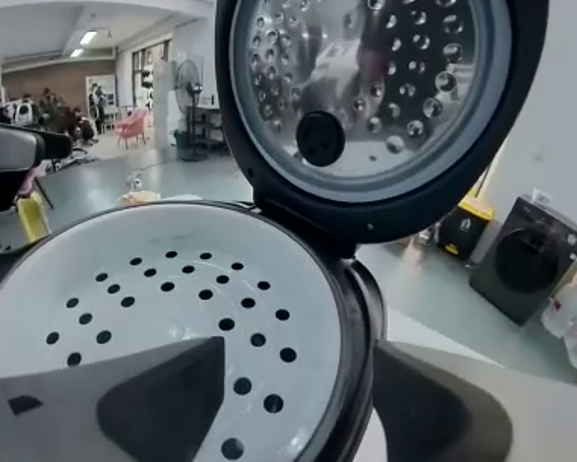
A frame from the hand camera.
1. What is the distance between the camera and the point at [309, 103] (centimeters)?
17.5
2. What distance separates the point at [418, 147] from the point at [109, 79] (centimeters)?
902.4
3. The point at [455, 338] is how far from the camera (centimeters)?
116.7
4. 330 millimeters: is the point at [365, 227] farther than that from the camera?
No.
